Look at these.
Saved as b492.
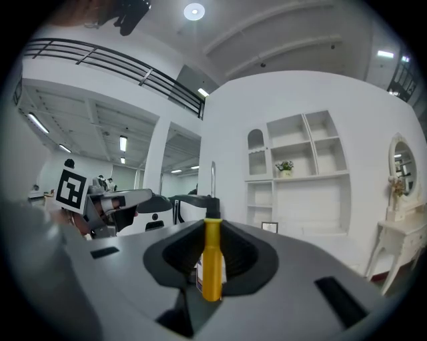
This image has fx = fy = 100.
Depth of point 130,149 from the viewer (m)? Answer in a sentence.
In camera coordinates, point 130,149 has a depth of 3.14 metres.
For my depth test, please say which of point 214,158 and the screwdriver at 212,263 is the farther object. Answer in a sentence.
Of point 214,158 and the screwdriver at 212,263, the more remote from the camera is point 214,158.
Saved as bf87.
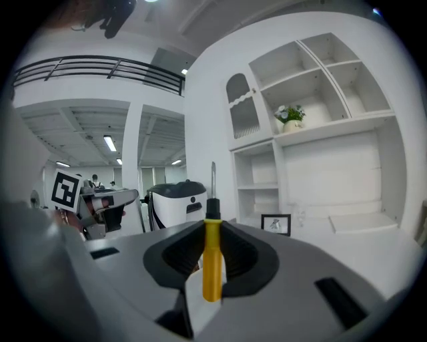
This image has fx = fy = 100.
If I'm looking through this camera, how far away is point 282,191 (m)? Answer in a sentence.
The z-distance from the camera to point 282,191 is 0.45 metres.
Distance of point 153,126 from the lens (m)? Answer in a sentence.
Point 153,126 has a depth from the camera of 2.07 metres.
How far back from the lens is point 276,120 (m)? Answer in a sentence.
The distance from the camera to point 276,120 is 0.62 metres.
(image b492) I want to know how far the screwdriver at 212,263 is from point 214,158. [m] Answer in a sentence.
The 3D distance between the screwdriver at 212,263 and point 214,158 comes to 1.74 metres.
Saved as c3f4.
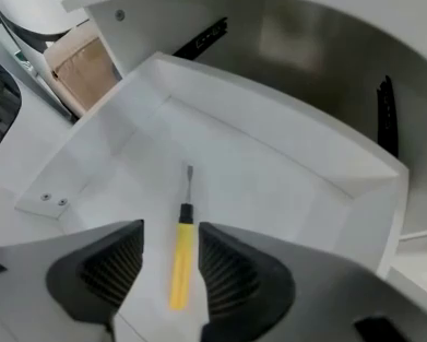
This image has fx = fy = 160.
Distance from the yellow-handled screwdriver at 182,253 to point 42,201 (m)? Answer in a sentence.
A string stretched from point 42,201 to the yellow-handled screwdriver at 182,253 would measure 0.20 metres.
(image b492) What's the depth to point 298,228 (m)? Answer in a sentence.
Seen from the camera, point 298,228 lies at a depth of 0.78 metres.
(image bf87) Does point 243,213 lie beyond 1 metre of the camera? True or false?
false
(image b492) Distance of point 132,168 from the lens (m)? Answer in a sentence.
Point 132,168 is at a depth of 5.10 metres.
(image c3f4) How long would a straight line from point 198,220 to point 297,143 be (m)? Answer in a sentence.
Going straight from point 198,220 to point 297,143 covers 0.15 metres.
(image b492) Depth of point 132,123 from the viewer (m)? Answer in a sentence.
Point 132,123 has a depth from the camera of 1.94 metres.
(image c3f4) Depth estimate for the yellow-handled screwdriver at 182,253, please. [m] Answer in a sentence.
The yellow-handled screwdriver at 182,253 has a depth from the camera of 0.17 metres.
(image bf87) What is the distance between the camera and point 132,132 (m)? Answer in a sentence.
The camera's distance to point 132,132 comes out to 1.13 metres.
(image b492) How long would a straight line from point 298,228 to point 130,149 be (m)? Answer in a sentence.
Measured point to point, point 298,228 and point 130,149 are 4.94 metres apart.
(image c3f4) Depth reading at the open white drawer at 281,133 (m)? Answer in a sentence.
The picture puts the open white drawer at 281,133 at a depth of 0.19 metres.
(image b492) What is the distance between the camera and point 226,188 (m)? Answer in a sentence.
Looking through the camera, point 226,188 is about 1.51 metres away.
